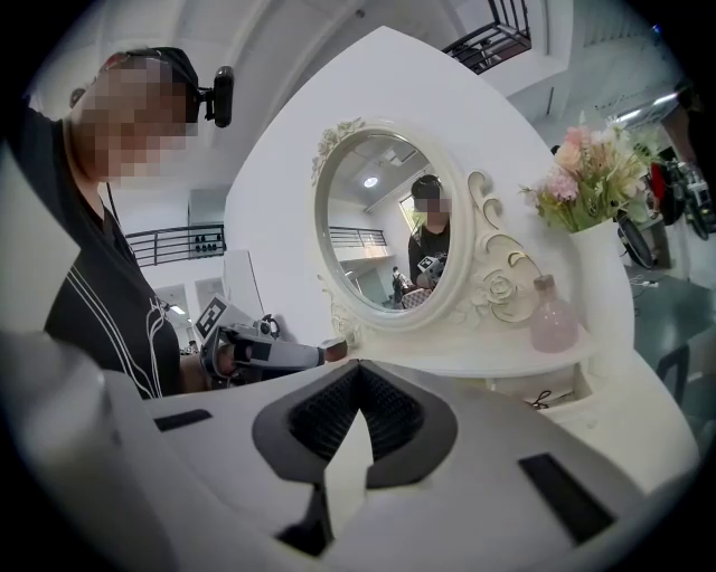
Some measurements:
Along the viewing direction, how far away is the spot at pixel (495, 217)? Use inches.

The spot at pixel (495, 217) lies at roughly 10.1 in from the camera.

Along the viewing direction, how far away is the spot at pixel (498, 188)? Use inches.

The spot at pixel (498, 188) lies at roughly 9.5 in from the camera.

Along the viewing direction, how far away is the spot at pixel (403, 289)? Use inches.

The spot at pixel (403, 289) lies at roughly 18.8 in from the camera.

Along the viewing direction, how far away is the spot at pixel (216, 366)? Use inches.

The spot at pixel (216, 366) lies at roughly 5.7 in from the camera.

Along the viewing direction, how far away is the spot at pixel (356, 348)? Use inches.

The spot at pixel (356, 348) lies at roughly 23.5 in from the camera.

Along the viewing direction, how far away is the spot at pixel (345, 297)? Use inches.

The spot at pixel (345, 297) lies at roughly 23.0 in from the camera.

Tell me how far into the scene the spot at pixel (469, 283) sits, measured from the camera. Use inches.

The depth at the spot at pixel (469, 283) is 12.5 in.

